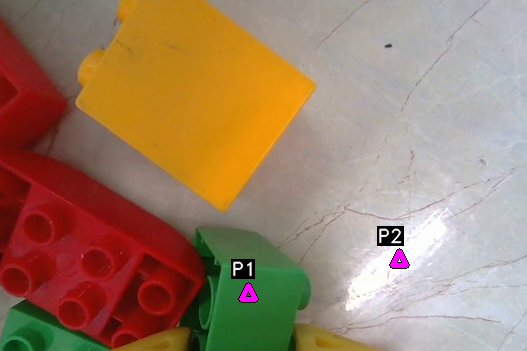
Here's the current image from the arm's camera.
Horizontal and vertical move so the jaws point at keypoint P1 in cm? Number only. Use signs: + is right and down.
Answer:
(0.1, -2.6)
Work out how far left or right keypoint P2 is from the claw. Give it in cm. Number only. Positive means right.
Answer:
4.7
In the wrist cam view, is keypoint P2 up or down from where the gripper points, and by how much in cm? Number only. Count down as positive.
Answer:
-1.6
